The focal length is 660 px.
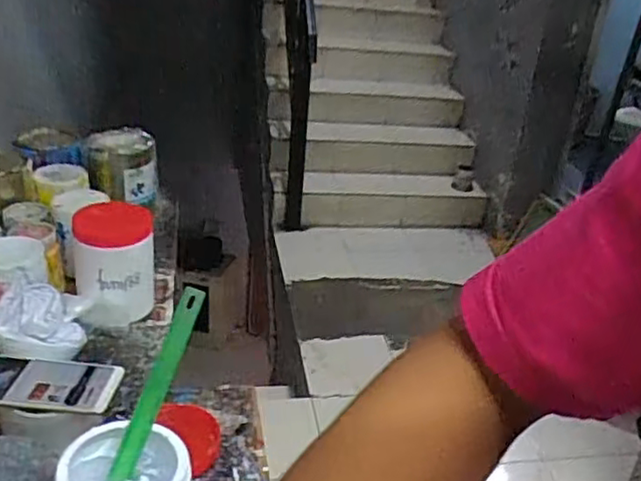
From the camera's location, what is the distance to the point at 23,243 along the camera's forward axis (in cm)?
86.0

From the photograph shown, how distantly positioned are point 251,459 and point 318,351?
1421 millimetres

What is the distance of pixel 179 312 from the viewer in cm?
54.8

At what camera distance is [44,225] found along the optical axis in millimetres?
936

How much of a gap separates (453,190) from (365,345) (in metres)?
0.97

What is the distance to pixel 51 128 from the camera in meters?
1.11

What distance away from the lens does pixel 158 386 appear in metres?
0.55

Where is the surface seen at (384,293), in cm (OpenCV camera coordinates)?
(25.5, 21.2, 261.4)

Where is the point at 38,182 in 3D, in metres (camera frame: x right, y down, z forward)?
(-0.430, -0.088, 1.016)

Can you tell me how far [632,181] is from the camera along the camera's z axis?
0.26 m

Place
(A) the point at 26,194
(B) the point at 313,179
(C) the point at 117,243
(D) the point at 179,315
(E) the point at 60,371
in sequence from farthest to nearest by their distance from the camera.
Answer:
(B) the point at 313,179, (A) the point at 26,194, (C) the point at 117,243, (E) the point at 60,371, (D) the point at 179,315

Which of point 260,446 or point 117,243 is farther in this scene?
point 117,243

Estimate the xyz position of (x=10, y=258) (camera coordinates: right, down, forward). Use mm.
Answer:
(-380, 23, 816)

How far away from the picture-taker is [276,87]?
2784 mm

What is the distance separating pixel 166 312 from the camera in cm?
94.6

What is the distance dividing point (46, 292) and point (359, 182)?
2.01 metres

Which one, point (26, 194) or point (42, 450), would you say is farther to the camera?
point (26, 194)

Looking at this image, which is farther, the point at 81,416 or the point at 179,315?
the point at 81,416

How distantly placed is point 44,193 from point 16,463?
1.680 ft

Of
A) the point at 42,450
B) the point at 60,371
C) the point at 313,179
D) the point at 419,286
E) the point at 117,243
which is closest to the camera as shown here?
the point at 42,450

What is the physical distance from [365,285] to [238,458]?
6.273 ft

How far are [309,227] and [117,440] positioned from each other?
7.995 feet

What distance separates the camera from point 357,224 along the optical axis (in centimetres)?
291.6
